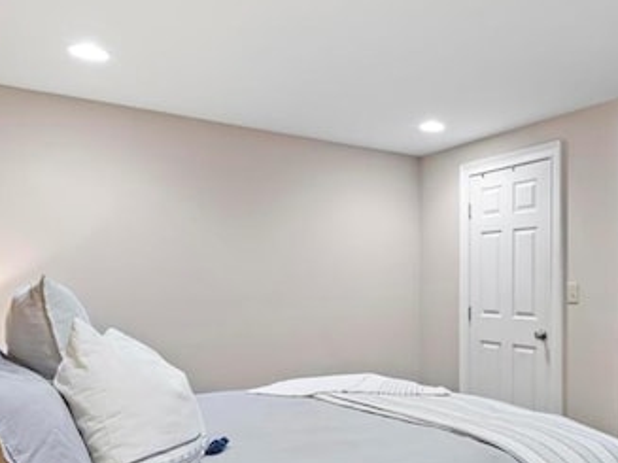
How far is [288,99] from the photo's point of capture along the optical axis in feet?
11.7

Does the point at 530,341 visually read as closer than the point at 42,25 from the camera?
No

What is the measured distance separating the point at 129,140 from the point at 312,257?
1.39 meters

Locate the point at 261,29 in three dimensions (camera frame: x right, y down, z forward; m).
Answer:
(-0.17, -0.83, 2.66)

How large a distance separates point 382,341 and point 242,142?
1799 millimetres

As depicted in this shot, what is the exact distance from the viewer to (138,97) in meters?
3.68

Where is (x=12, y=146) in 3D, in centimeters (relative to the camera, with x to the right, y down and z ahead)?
(-154, -43, 362)

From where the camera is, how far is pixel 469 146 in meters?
4.35

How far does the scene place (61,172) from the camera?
12.2ft

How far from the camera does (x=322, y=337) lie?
4386 mm

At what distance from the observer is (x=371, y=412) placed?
237 centimetres

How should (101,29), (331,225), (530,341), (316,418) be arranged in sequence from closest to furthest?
(316,418)
(101,29)
(530,341)
(331,225)

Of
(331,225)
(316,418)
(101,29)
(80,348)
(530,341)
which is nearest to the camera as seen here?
(80,348)

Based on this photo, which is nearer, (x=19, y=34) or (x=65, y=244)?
(x=19, y=34)

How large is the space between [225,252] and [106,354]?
8.15 ft

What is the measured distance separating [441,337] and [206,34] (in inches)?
111

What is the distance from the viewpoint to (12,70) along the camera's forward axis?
11.0ft

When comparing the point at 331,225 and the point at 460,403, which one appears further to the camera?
the point at 331,225

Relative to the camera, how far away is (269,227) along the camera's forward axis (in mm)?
4265

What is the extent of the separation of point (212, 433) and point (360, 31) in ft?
5.63

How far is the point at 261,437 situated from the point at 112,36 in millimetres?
1828

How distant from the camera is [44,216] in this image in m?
3.67

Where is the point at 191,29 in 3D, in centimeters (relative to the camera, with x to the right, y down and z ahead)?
(-46, -83, 271)
